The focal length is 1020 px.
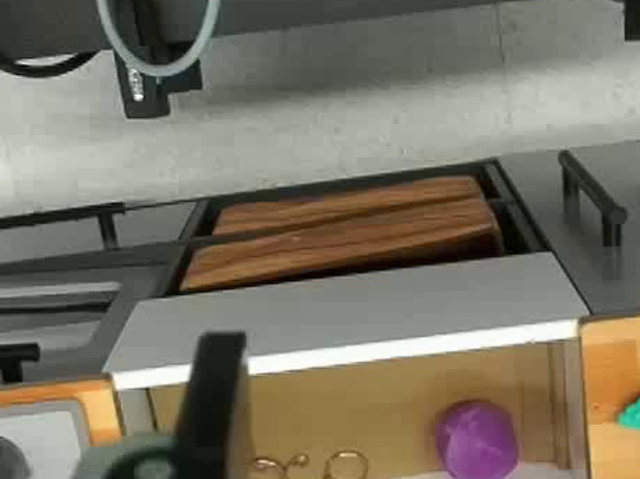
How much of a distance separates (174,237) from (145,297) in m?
0.21

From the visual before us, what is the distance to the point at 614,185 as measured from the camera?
1035 mm

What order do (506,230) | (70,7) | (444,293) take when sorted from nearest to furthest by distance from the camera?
(70,7), (444,293), (506,230)

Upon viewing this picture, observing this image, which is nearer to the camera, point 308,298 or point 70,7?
point 70,7

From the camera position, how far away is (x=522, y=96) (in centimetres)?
123.5

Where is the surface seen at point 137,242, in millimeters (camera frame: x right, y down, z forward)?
(-196, 4, 1108)

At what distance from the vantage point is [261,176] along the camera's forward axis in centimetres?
127.8

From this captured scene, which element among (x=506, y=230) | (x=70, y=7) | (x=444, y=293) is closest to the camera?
(x=70, y=7)

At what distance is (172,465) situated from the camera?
11.7 cm

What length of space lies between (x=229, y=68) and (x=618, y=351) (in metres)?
0.69

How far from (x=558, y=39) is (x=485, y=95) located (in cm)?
10.7

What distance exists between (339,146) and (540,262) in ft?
1.57

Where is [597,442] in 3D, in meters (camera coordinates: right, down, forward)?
(0.196, 0.144, 0.715)

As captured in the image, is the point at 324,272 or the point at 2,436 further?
the point at 324,272

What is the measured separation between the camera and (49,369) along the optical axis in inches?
30.72

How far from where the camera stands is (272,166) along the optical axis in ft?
4.18

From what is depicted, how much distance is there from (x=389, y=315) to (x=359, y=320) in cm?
2.4

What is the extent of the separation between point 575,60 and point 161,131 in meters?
0.51

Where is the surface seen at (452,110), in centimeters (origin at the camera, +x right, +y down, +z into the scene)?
(16.1, -15.7, 124.3)

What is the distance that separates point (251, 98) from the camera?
1250mm

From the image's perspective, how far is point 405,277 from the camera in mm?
840

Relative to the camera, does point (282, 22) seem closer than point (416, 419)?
Yes

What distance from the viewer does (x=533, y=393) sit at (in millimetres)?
807
